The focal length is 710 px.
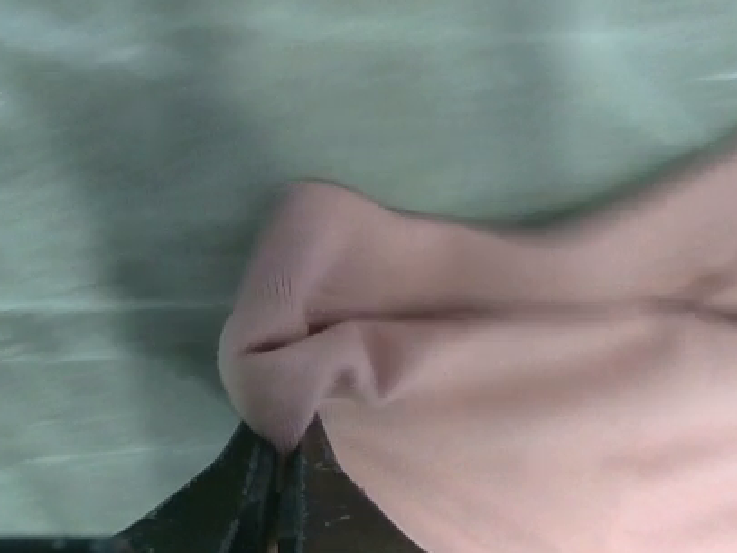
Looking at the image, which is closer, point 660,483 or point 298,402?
point 298,402

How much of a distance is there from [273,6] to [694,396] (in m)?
0.129

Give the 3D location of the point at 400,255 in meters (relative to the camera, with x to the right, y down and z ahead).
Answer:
(0.006, -0.004, 0.136)

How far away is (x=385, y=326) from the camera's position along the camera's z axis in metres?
0.141

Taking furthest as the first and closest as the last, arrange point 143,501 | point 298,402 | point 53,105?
1. point 143,501
2. point 298,402
3. point 53,105

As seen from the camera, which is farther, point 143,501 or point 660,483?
point 660,483

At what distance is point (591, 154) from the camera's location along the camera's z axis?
0.462 ft

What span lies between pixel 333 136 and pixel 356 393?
0.166 feet

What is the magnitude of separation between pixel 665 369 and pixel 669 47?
7.1 cm

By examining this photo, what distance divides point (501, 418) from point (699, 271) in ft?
0.176

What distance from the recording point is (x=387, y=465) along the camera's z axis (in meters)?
0.158

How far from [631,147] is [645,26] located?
23 millimetres

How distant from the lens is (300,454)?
0.110m

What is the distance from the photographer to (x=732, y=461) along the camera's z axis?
18.8 centimetres

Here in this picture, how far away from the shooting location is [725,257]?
16.0 centimetres

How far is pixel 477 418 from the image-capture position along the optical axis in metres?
0.157

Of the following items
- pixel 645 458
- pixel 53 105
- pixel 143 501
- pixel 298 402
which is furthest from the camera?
pixel 645 458

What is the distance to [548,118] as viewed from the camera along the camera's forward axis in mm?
134

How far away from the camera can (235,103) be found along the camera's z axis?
0.114 m

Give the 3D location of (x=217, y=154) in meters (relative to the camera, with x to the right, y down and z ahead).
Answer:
(-0.025, -0.020, 0.117)

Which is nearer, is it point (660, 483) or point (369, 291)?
point (369, 291)

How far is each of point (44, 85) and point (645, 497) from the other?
0.172m

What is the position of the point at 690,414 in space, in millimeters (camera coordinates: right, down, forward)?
(77, 33, 173)
